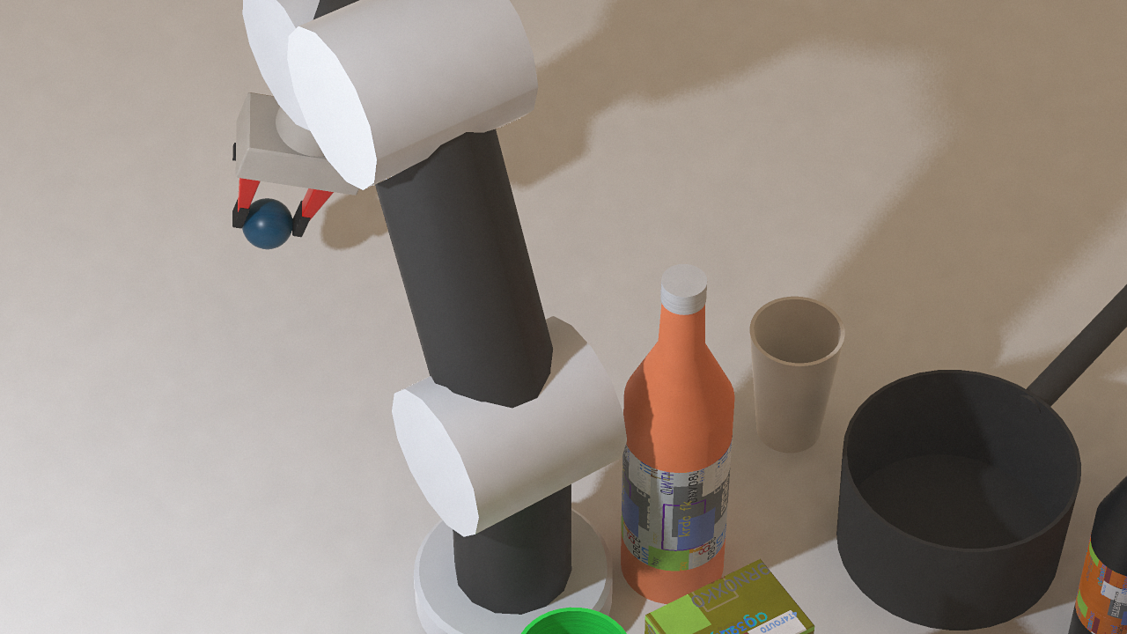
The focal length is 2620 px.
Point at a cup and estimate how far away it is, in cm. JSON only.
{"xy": [793, 370], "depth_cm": 191.7}
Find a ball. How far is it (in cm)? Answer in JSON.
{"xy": [268, 224], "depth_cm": 201.6}
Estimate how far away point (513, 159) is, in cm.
222.3
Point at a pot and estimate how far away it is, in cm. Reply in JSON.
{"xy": [964, 488], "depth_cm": 197.1}
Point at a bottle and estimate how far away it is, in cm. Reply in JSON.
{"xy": [676, 452], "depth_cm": 177.8}
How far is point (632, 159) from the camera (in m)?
2.222
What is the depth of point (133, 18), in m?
2.350
